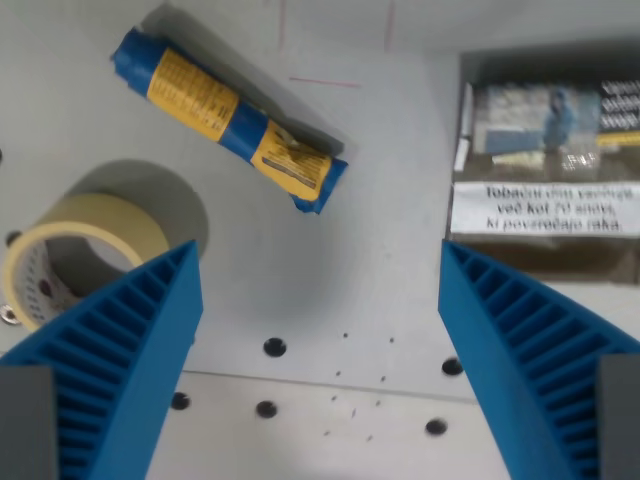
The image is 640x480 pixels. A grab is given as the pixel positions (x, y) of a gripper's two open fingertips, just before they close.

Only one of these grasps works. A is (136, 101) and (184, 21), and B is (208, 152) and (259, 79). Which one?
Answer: B

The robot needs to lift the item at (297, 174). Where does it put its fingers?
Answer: [[214, 151], [257, 81]]

